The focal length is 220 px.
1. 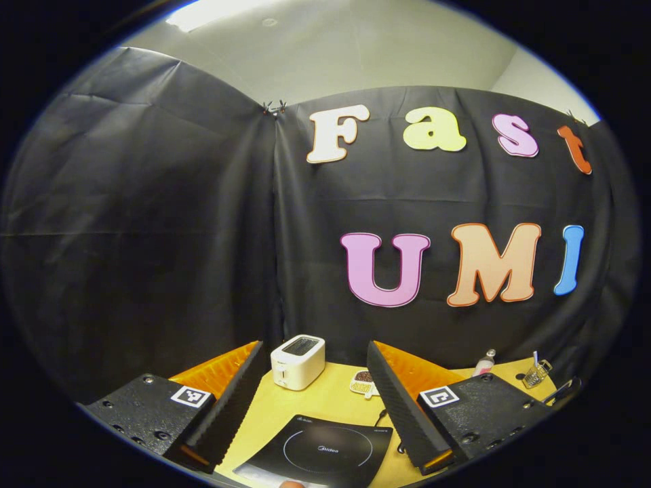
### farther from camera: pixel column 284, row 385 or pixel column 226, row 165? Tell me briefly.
The farther one is pixel column 226, row 165.

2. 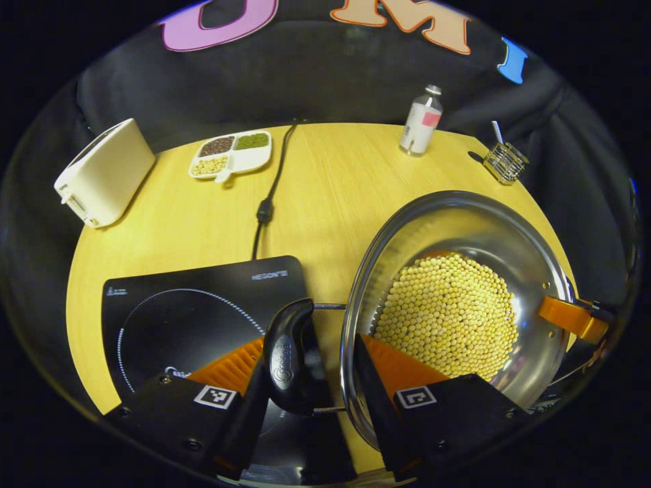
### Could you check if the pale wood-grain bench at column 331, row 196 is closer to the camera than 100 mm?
no

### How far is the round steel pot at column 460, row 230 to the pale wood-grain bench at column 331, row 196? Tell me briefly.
My estimate is 199 mm.

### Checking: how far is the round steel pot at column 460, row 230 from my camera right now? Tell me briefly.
It's about 188 mm away.

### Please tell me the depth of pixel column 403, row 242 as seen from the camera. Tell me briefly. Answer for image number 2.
Somewhere near 174 mm.

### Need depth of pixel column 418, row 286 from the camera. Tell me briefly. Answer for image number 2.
190 mm or so.

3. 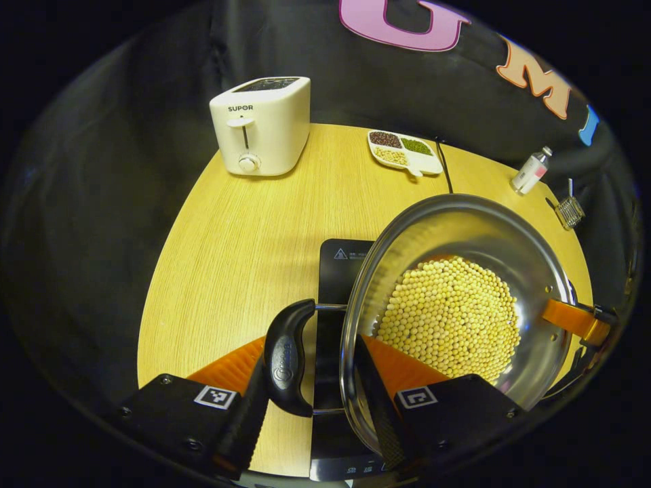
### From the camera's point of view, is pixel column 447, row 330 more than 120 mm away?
yes

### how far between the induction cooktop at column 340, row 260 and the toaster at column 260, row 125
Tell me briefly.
I'd say 224 mm.

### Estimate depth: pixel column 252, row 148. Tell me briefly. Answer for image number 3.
About 275 mm.

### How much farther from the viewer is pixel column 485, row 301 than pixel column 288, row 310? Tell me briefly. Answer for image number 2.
About 57 mm.

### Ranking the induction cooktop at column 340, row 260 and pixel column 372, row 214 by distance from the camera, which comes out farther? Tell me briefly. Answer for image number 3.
Pixel column 372, row 214 is the farther one.

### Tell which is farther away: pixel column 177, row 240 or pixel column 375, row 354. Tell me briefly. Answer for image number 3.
Looks like pixel column 177, row 240.

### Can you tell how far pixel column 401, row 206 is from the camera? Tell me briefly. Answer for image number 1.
Looks like 697 mm.

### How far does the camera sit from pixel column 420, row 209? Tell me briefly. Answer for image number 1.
I'd estimate 673 mm.

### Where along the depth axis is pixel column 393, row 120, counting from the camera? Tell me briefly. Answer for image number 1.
Estimated at 741 mm.

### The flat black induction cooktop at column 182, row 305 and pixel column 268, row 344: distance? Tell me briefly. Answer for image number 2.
Close to 138 mm.

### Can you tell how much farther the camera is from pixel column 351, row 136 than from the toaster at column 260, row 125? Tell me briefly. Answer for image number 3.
Around 203 mm, I think.

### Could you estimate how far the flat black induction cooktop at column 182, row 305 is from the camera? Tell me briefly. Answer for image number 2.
Estimated at 178 mm.

